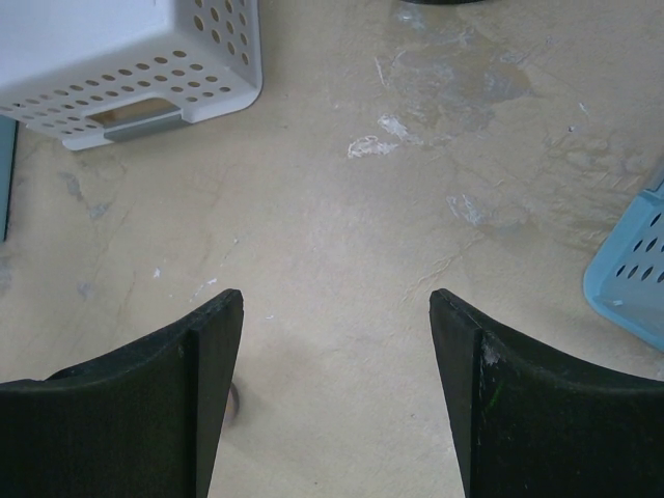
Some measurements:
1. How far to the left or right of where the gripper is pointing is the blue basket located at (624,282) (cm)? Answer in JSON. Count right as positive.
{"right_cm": 13.8}
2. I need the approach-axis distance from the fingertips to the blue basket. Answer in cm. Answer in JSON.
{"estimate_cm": 2.9}
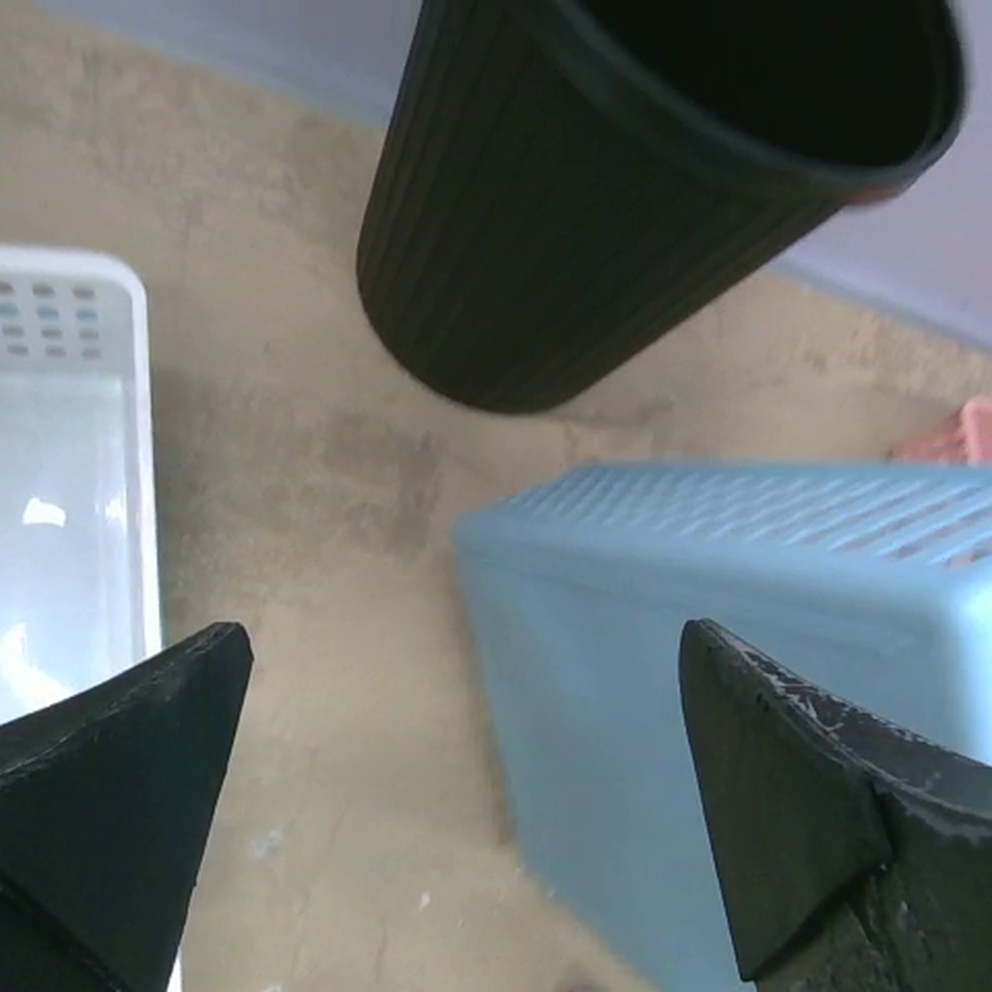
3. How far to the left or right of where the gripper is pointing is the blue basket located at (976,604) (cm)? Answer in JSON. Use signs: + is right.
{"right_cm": 11.3}
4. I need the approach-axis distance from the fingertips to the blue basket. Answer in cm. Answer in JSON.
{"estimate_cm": 2.1}
